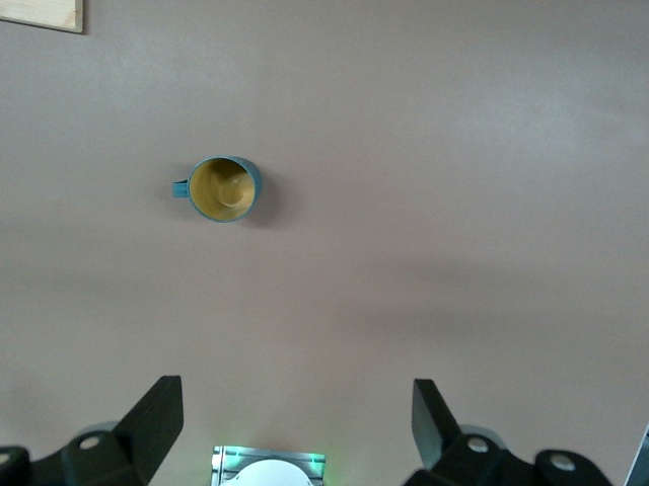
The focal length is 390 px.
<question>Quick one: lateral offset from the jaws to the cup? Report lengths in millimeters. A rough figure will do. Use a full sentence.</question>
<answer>The TCP must translate sideways to align with the cup, by 137 mm to the left.</answer>
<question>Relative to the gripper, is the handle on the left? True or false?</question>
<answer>true</answer>
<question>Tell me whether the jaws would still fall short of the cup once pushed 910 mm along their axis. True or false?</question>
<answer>false</answer>
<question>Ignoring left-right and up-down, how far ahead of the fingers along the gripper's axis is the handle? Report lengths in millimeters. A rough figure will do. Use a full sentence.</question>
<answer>Counting only the direction the gripper points, the handle is ahead of the jaw tips by 342 mm.</answer>
